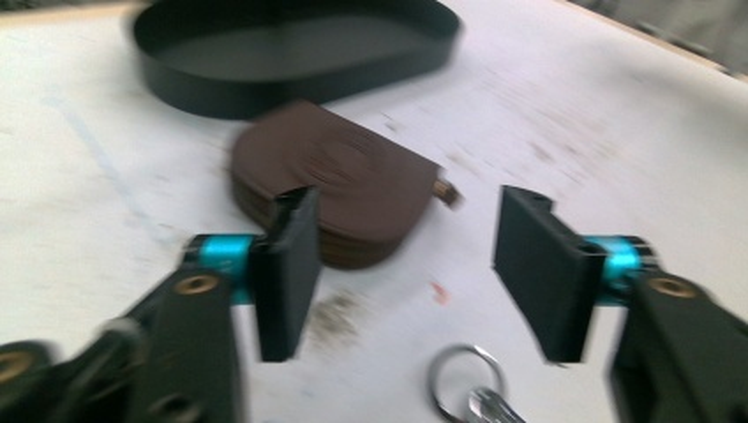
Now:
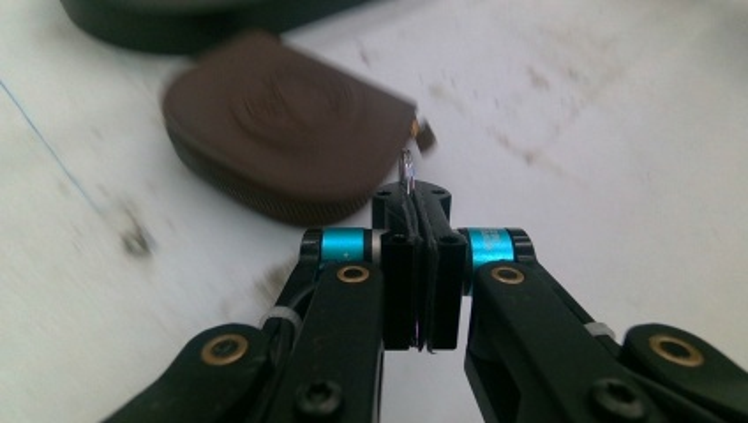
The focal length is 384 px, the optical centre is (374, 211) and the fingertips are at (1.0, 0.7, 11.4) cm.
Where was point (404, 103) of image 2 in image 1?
[432, 162]
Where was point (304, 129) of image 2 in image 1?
[348, 181]
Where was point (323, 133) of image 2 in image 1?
[364, 184]
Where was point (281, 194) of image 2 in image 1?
[330, 234]
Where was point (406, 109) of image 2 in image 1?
[433, 168]
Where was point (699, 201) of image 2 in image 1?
[694, 262]
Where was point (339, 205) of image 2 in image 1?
[378, 246]
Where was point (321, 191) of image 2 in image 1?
[364, 232]
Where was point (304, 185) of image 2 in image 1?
[350, 227]
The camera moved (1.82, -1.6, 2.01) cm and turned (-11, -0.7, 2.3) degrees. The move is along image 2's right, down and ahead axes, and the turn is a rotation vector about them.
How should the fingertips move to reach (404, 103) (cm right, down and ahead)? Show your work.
In image 1: (432, 162)
Lens distortion: small
Without the rotation = (432, 162) rotated by (11, 0.7, -2.3) degrees = (436, 82)
Shift in x = 436 - 404 = 32 px
Pixels from centre = 436 - 374 = 62 px
Depth = (focal length * move right - pixels from centre * move ahead) / shift = (384 * 1.82 - 62 * 2.01) / 32 = (698.88 - 124.62) / 32 = 574.26 / 32 = 17.9 cm
Right of the camera = (x - centre x) * depth / focal length = (404 - 374) * 17.9 / 384 = 1.4 cm
Down from the camera = (y - centre y) * depth / focal length = (103 - 211) * 17.9 / 384 = -5.0 cm
Offset = (right, down, depth) - fingertips = (1.4, -5.0, 17.9) - (1.0, 0.7, 11.4) = (0.4, -5.7, 6.5) cm
Between the fingers? no
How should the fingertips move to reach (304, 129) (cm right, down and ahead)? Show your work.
In image 1: (348, 181)
Lens distortion: small
Without the rotation = (348, 181) rotated by (11, 0.7, -2.3) degrees = (349, 106)
Shift in x = 349 - 304 = 45 px
Pixels from centre = 349 - 374 = -25 px
Depth = (focal length * move right - pixels from centre * move ahead) / shift = (384 * 1.82 - (-25) * 2.01) / 45 = (698.88 - (-50.25)) / 45 = 749.13 / 45 = 16.6 cm
Right of the camera = (x - centre x) * depth / focal length = (304 - 374) * 16.6 / 384 = -3.0 cm
Down from the camera = (y - centre y) * depth / focal length = (129 - 211) * 16.6 / 384 = -3.5 cm
Offset = (right, down, depth) - fingertips = (-3.0, -3.5, 16.6) - (1.0, 0.7, 11.4) = (-4.0, -4.2, 5.2) cm
Between the fingers? no
